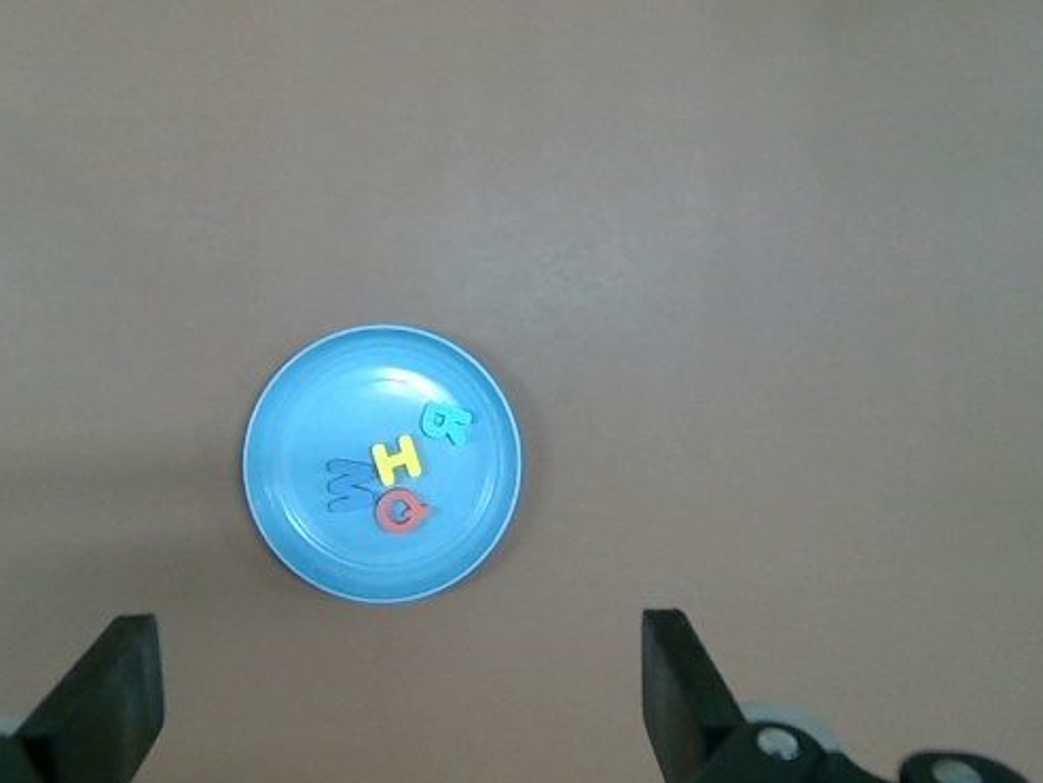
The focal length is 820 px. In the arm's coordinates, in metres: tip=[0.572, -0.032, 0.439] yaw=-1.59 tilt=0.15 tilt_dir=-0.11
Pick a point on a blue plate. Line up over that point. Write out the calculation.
Blue plate: pixel (383, 458)
Where the gripper would land: (430, 424)
Error right in the picture ~ -0.034 m
Error up in the picture ~ -0.024 m
Picture right, in the arm's axes = (cos(yaw), sin(yaw)) = (cos(-1.59), sin(-1.59)) = (-0.019, -1.000)
Picture up, in the arm's axes = (-sin(yaw), cos(yaw)) = (1.000, -0.019)
Move = error right * picture right + error up * picture up = -0.034 * (-0.019, -1.000) + (-0.024) * (1.000, -0.019) = (-0.023, 0.034) m
Target = tip + move = (0.572, -0.032) + (-0.023, 0.034) = (0.549, 0.002) m
Length of the move = sqrt((-0.023)**2 + 0.034**2) = 0.041 m
Lined up already (within 0.02 m)? 0.041 >= 0.02, so no
